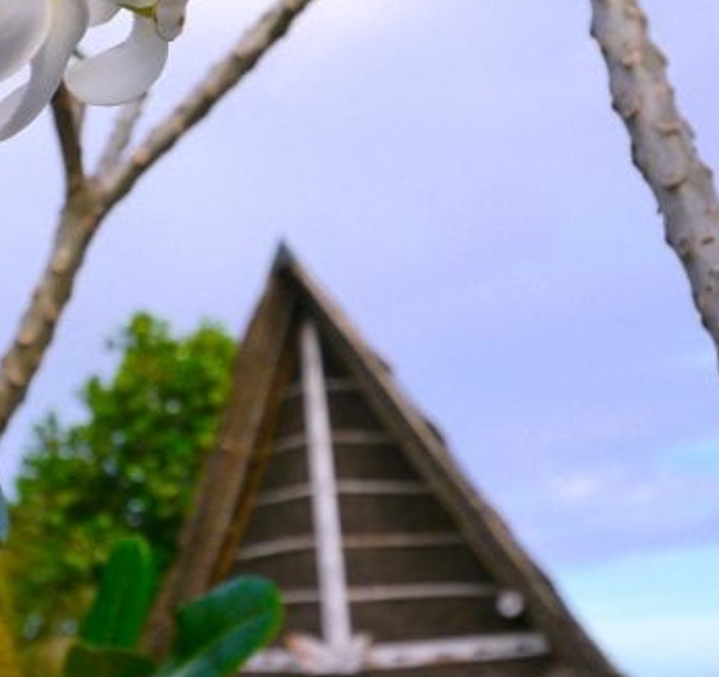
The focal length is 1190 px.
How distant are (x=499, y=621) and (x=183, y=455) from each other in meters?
3.78

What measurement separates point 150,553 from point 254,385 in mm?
5328

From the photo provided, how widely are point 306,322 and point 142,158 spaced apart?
19.0ft

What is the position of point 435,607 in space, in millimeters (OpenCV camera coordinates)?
(405, 1461, 6508)

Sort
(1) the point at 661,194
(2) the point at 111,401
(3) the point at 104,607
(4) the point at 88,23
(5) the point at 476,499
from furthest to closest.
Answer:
(2) the point at 111,401 → (5) the point at 476,499 → (3) the point at 104,607 → (1) the point at 661,194 → (4) the point at 88,23

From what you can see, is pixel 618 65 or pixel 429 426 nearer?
pixel 618 65

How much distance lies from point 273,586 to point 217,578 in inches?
212

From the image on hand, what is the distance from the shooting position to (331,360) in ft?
23.3

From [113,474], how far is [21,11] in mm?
9464

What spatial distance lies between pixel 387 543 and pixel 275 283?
161cm

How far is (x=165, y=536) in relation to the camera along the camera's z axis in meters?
9.67

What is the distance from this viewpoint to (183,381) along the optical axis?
9.82 m

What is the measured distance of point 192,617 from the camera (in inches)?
57.8

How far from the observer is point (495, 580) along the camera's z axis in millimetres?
6456

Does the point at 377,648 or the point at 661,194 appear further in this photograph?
the point at 377,648

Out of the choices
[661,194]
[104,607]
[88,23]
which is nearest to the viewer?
[88,23]

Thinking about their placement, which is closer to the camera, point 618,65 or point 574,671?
point 618,65

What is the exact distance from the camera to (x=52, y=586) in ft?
31.1

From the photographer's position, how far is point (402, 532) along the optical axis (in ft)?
21.9

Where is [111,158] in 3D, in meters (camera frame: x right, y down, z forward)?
(-0.29, -0.21, 1.39)

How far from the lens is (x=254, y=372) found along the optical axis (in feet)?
22.3

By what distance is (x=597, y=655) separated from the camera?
602cm

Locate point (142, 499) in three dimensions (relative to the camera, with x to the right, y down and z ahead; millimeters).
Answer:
(-1761, 1307, 9520)
